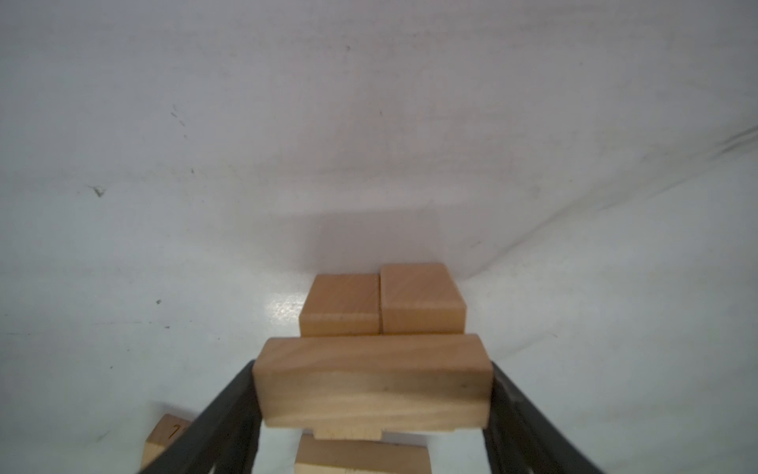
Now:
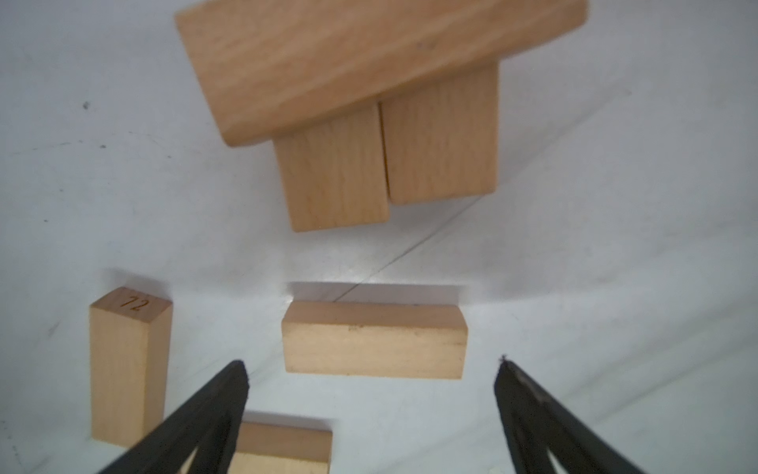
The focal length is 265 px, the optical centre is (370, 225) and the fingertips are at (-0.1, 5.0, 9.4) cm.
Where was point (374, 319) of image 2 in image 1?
[364, 461]
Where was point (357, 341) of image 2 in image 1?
out of view
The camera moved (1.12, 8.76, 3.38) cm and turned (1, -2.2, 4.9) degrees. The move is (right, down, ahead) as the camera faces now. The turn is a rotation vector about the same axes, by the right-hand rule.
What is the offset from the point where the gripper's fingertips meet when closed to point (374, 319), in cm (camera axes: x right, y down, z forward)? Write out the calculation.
Same point in image 1: (364, 461)
Lens distortion: small, but non-square pixels can throw off triangulation
Depth by eye ≈ 11.0 cm
Right of the camera ≈ 0.2 cm
Down from the camera ≈ 3.7 cm
From the fingertips = (right, down, depth) - fingertips = (0.2, 3.7, 11.0) - (-0.1, 5.0, 9.4) = (0.3, -1.3, 1.6) cm
Between the fingers? no
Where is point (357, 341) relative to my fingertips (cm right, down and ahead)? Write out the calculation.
Same point in image 1: out of view, so can't triangulate
Depth by eye ≈ 10.8 cm
Right of the camera ≈ -0.5 cm
Down from the camera ≈ 4.4 cm
From the fingertips = (right, down, depth) - fingertips = (-0.5, 4.4, 10.8) - (-0.1, 5.0, 9.4) = (-0.4, -0.6, 1.4) cm
Between the fingers? maybe
